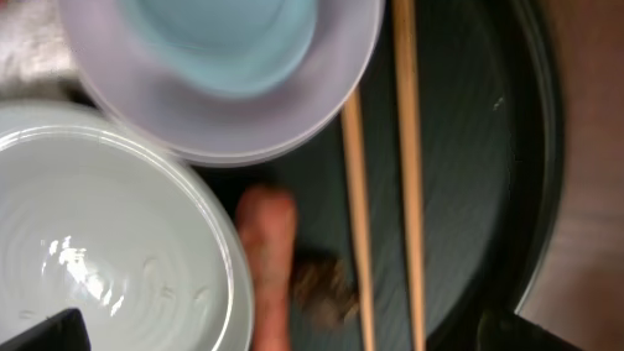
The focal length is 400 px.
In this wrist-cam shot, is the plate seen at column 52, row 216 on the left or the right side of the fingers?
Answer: It's left for the plate seen at column 52, row 216.
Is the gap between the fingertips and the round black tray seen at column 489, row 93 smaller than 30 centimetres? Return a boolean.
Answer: True
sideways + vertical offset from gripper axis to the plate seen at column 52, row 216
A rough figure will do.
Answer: Move the gripper 0.12 metres to the left and 0.03 metres down.
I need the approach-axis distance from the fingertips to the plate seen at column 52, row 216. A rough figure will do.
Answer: That'd be 0.10 metres.
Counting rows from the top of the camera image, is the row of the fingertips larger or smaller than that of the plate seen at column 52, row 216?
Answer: The row number is larger for the fingertips.
